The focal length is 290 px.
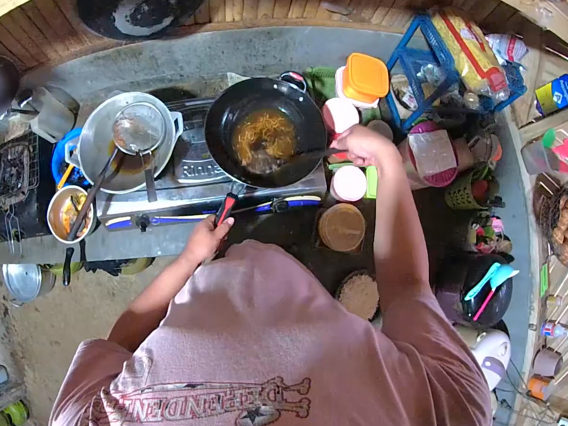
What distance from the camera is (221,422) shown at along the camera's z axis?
190mm

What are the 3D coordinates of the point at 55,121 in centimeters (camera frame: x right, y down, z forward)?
(-77.5, -32.1, 73.9)

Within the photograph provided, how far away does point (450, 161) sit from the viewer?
2.776 ft

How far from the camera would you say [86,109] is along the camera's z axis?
0.899 meters

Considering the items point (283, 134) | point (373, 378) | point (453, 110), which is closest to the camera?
point (373, 378)

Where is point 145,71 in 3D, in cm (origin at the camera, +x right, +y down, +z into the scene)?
(-44.9, -47.6, 81.3)

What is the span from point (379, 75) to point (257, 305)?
865 millimetres

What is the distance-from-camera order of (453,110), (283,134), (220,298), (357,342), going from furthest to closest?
(453,110), (283,134), (220,298), (357,342)

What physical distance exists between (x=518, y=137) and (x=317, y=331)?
3.489 feet

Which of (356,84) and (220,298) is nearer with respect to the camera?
(220,298)

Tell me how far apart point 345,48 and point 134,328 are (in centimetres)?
100.7

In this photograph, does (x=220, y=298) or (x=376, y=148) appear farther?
(x=376, y=148)

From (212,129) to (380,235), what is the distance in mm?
480

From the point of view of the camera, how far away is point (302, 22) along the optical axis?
2.389 feet

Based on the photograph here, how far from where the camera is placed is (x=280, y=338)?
0.294 metres

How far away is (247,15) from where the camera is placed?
2.221 ft

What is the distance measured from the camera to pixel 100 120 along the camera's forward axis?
0.712 m

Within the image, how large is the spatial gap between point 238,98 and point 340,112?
364 millimetres

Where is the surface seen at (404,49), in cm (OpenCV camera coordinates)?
(43.5, -56.1, 83.9)

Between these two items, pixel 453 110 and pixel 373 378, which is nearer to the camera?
pixel 373 378

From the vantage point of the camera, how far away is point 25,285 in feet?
3.826

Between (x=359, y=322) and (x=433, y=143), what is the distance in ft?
2.396

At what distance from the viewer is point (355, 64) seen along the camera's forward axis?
87.6cm
